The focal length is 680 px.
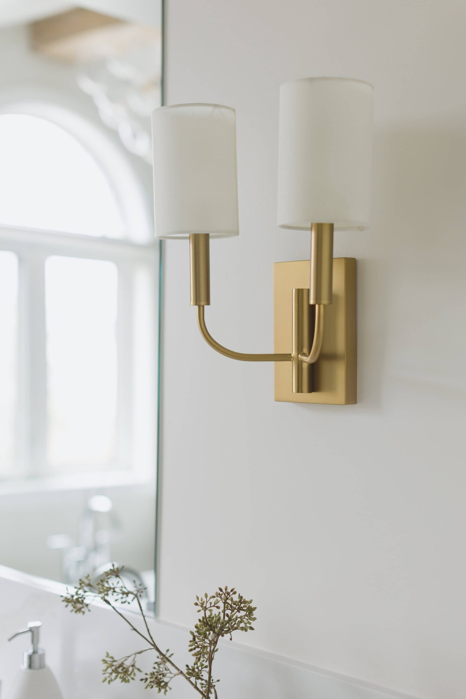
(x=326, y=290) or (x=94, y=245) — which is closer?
(x=326, y=290)

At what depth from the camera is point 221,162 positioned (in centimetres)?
75

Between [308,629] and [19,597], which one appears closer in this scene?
[308,629]

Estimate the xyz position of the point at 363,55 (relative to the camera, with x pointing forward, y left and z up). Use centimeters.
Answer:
(77, -15, 33)

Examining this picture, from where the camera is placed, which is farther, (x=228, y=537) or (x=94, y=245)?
(x=94, y=245)

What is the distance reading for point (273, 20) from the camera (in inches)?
33.6

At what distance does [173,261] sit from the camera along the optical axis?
0.98m

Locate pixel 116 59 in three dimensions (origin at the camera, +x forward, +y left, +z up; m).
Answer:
(1.05, 0.18, 0.45)

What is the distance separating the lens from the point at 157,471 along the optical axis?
99 centimetres

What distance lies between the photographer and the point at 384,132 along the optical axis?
751mm

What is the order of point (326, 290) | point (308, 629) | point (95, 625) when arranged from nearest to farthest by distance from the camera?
point (326, 290), point (308, 629), point (95, 625)

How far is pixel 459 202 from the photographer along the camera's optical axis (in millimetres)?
698

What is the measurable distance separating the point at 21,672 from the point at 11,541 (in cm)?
32

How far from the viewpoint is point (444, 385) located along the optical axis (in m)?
0.71

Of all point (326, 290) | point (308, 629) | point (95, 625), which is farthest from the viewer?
point (95, 625)

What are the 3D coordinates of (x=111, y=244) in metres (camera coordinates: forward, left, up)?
(1.07, 0.19, 0.17)

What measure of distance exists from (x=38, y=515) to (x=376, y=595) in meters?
0.67

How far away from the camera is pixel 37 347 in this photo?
122 centimetres

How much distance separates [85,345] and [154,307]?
0.18m

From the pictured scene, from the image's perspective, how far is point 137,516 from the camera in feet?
3.40

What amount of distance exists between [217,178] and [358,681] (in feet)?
1.94

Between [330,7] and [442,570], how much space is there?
25.6 inches

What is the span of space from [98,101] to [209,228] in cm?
46
